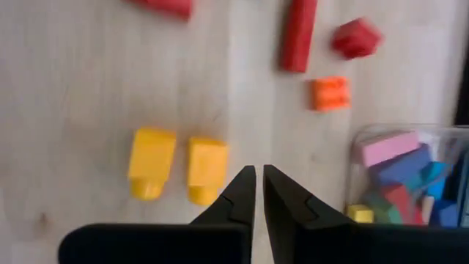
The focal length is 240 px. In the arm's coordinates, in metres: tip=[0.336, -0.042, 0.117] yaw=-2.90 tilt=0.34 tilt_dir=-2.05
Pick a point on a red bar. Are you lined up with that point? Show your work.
Red bar: pixel (302, 13)
Spot straight below the gripper: (222, 142)
Error right in the image ~ 0.074 m
Error up in the image ~ 0.115 m
Image right, in the arm's axes = (cos(yaw), sin(yaw)) = (cos(-2.90), sin(-2.90)) = (-0.971, -0.239)
Image up, in the arm's axes = (-sin(yaw), cos(yaw)) = (0.239, -0.971)
Move = error right * image right + error up * image up = 0.074 * (-0.971, -0.239) + 0.115 * (0.239, -0.971) = (-0.044, -0.129) m
New position = tip + move = (0.336, -0.042) + (-0.044, -0.129) = (0.292, -0.171) m
Length of the move = sqrt((-0.044)**2 + (-0.129)**2) = 0.136 m
Lined up (within 0.02 m)? 0.136 >= 0.02, so no
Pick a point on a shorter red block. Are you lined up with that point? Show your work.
Shorter red block: pixel (357, 37)
Spot straight below the gripper: (222, 142)
Error right in the image ~ 0.127 m
Error up in the image ~ 0.096 m
Image right, in the arm's axes = (cos(yaw), sin(yaw)) = (cos(-2.90), sin(-2.90)) = (-0.971, -0.239)
Image up, in the arm's axes = (-sin(yaw), cos(yaw)) = (0.239, -0.971)
Move = error right * image right + error up * image up = 0.127 * (-0.971, -0.239) + 0.096 * (0.239, -0.971) = (-0.100, -0.124) m
New position = tip + move = (0.336, -0.042) + (-0.100, -0.124) = (0.236, -0.166) m
Length of the move = sqrt((-0.100)**2 + (-0.124)**2) = 0.159 m
Lined up (within 0.02 m)? 0.159 >= 0.02, so no
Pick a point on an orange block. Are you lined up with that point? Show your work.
Orange block: pixel (330, 88)
Spot straight below the gripper: (222, 142)
Error right in the image ~ 0.108 m
Error up in the image ~ 0.050 m
Image right, in the arm's axes = (cos(yaw), sin(yaw)) = (cos(-2.90), sin(-2.90)) = (-0.971, -0.239)
Image up, in the arm's axes = (-sin(yaw), cos(yaw)) = (0.239, -0.971)
Move = error right * image right + error up * image up = 0.108 * (-0.971, -0.239) + 0.050 * (0.239, -0.971) = (-0.093, -0.074) m
New position = tip + move = (0.336, -0.042) + (-0.093, -0.074) = (0.243, -0.116) m
Length of the move = sqrt((-0.093)**2 + (-0.074)**2) = 0.119 m
Lined up (within 0.02 m)? 0.119 >= 0.02, so no
